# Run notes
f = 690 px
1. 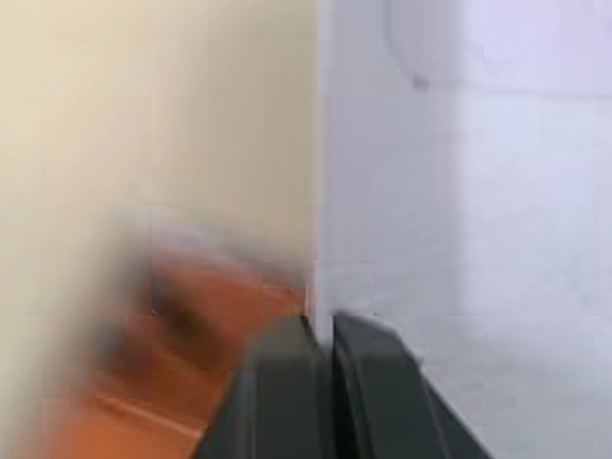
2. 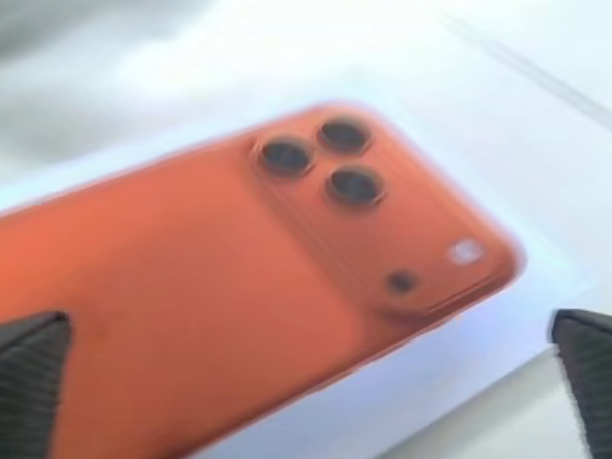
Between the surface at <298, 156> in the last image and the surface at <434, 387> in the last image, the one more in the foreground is the surface at <434, 387> in the last image.
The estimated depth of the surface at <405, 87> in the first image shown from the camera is 12 centimetres.
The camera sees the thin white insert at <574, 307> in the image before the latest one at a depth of 11 centimetres.
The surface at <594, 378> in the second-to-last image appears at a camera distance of 11 centimetres.
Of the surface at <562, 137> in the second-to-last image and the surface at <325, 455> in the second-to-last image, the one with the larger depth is the surface at <562, 137> in the second-to-last image.
